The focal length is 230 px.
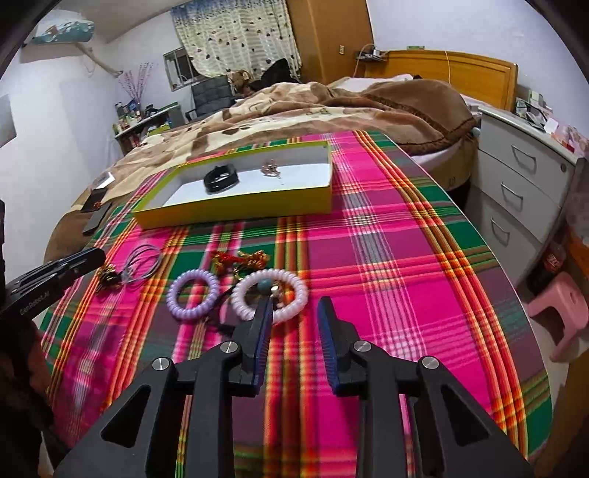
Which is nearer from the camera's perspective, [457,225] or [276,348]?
[276,348]

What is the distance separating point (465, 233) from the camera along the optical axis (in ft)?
0.593

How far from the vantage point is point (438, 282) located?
0.499ft

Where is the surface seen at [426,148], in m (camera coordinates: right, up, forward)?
(0.410, 0.301, 0.561)

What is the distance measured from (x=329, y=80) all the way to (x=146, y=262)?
82.20 inches

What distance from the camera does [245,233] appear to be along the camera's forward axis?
0.237 m

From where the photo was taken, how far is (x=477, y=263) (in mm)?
154

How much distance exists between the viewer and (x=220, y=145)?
73.5cm

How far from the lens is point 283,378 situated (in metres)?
0.124

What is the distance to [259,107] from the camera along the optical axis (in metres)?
1.164

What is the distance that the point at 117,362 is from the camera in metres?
0.137

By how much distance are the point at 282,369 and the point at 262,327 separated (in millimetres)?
61

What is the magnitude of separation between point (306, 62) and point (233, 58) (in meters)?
0.855

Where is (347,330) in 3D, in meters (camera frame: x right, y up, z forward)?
(0.022, -0.034, 0.085)

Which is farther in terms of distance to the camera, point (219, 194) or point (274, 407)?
point (219, 194)

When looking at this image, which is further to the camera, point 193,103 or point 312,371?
point 193,103

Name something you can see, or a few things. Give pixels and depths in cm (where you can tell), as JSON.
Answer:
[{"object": "purple coil tie", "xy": [171, 298]}, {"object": "pale pink coil tie", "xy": [295, 283]}, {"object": "red-gold trinket", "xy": [239, 259], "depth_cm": 19.8}, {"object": "pink stool", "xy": [563, 305]}, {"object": "white drawer cabinet", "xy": [515, 191]}]

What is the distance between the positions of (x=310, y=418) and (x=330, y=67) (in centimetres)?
221.7
